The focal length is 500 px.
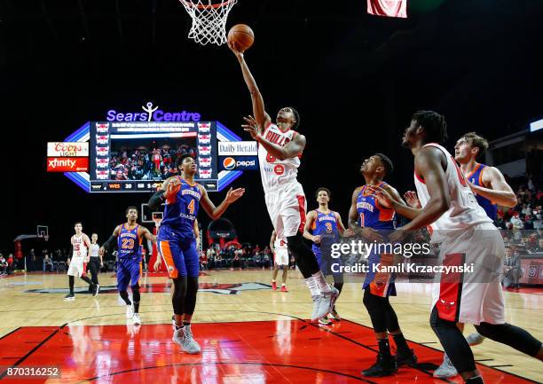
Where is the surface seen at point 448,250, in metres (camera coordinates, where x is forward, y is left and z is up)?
(2.98, -1.05, -0.35)

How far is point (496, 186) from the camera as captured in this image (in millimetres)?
4297

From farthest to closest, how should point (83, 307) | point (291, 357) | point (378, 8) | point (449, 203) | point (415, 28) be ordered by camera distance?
point (415, 28)
point (378, 8)
point (83, 307)
point (291, 357)
point (449, 203)

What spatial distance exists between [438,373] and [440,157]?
1840 millimetres

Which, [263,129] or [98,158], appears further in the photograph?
[98,158]

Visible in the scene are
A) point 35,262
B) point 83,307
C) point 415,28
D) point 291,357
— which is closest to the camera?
point 291,357

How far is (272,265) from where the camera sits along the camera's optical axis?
2362 centimetres

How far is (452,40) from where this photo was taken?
17344 mm

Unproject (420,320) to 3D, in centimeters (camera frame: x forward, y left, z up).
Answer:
(669, -198, -172)

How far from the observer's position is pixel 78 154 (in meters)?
19.5

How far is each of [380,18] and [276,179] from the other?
14.2 metres

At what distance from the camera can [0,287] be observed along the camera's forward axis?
1433 cm

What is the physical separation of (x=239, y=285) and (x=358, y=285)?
11.3 feet

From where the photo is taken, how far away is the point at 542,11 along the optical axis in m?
14.7

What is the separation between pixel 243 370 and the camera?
158 inches

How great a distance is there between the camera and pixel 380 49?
65.2 feet

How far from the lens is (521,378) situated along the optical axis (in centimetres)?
365

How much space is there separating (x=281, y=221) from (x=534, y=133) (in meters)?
17.5

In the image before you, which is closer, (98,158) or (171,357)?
(171,357)

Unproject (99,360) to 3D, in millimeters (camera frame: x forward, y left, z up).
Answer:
(4410, 1510, -1483)

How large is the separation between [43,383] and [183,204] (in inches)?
83.8

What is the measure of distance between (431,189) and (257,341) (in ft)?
10.2

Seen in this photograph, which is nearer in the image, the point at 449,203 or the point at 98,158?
the point at 449,203
